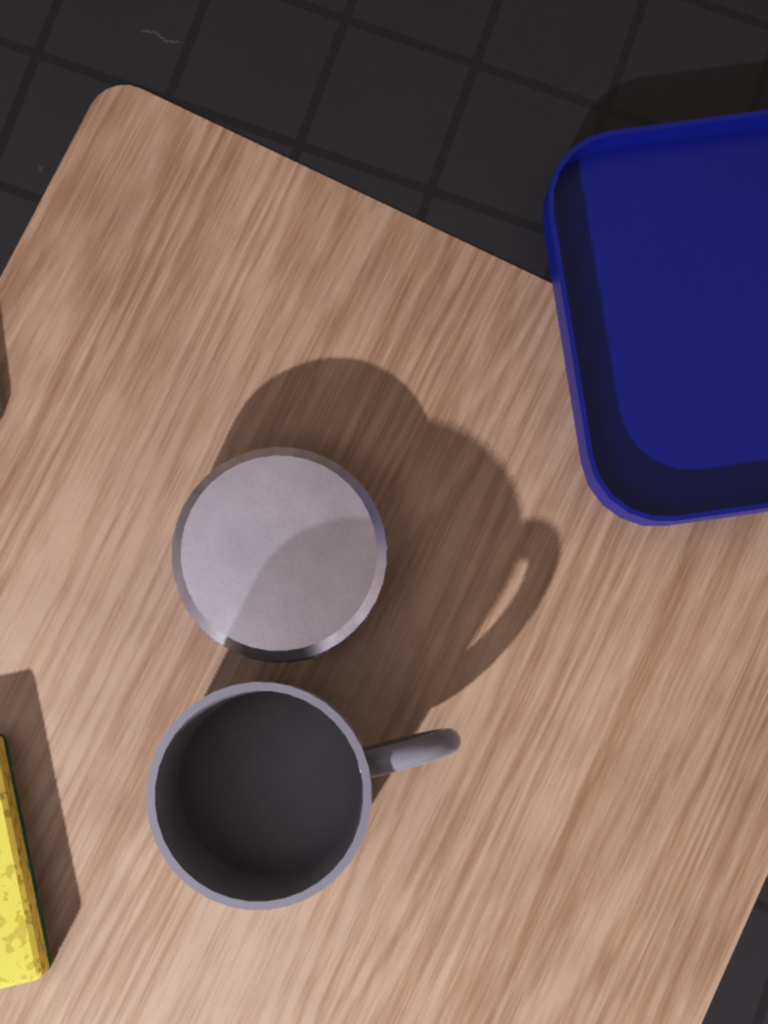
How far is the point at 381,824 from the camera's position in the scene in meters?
0.651

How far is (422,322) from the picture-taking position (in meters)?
0.674

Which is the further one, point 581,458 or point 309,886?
point 581,458

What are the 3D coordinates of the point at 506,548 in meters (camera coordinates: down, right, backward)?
(0.015, 0.051, -0.664)

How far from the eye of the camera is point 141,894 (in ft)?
2.117

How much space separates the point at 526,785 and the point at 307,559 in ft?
0.430

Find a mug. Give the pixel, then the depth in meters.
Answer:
(269,792), 0.647 meters

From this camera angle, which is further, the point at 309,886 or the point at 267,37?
the point at 267,37

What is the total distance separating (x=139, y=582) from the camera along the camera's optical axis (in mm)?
659

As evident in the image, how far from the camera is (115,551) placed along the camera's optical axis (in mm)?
661

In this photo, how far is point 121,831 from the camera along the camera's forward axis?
25.51 inches

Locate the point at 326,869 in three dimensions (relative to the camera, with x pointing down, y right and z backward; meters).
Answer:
(0.131, -0.021, -0.587)

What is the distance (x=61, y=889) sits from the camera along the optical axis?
645mm

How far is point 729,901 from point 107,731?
26.3cm

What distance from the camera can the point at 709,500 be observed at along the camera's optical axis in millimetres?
666

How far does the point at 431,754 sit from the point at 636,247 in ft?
0.783

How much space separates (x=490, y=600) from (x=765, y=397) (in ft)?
0.472

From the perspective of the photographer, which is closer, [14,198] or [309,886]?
[309,886]
